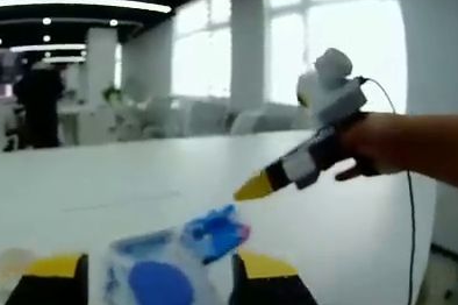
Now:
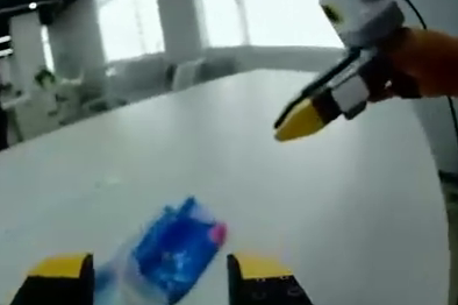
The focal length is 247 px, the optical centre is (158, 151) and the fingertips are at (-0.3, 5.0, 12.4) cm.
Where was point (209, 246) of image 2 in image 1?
[236, 238]
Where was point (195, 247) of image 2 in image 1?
[227, 235]
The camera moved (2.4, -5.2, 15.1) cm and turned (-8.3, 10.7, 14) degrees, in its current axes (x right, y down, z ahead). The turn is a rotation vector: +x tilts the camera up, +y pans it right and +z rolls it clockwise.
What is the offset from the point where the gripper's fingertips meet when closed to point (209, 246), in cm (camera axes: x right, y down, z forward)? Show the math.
Same point in image 1: (236, 238)
Lens distortion: significant, but it mostly cancels in the depth
With the camera's turn undone = (236, 238) rotated by (8.3, -10.7, -14) degrees = (199, 183)
Parallax in y = 183 − 246 = -63 px
Pixels from centre = 183 − 151 = 32 px
Depth = (focal length × move down − pixels from centre × move ahead) ÷ parallax = (247 × (-5.2) − 32 × 15.1) ÷ (-63) = (-1284.4 − 483.2) ÷ (-63) = -1767.6 ÷ (-63) = 28.1 cm
Right of the camera ≈ 6.2 cm
Down from the camera ≈ 11.6 cm
From the fingertips = (right, down, depth) − fingertips = (6.2, 11.6, 28.1) − (-0.3, 5.0, 12.4) = (6.5, 6.6, 15.7) cm
Is that point where the fingertips would close? no
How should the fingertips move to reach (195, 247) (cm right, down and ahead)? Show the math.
Same point in image 1: (227, 235)
Lens distortion: small
With the camera's turn undone = (227, 235) rotated by (8.3, -10.7, -14) degrees = (191, 182)
Parallax in y = 182 − 247 = -65 px
Pixels from centre = 182 − 151 = 31 px
Depth = (focal length × move down − pixels from centre × move ahead) ÷ parallax = (247 × (-5.2) − 31 × 15.1) ÷ (-65) = (-1284.4 − 468.1) ÷ (-65) = -1752.5 ÷ (-65) = 27.0 cm
Right of the camera ≈ 4.4 cm
Down from the camera ≈ 11.1 cm
From the fingertips = (right, down, depth) − fingertips = (4.4, 11.1, 27.0) − (-0.3, 5.0, 12.4) = (4.7, 6.1, 14.6) cm
Is that point where the fingertips would close? no
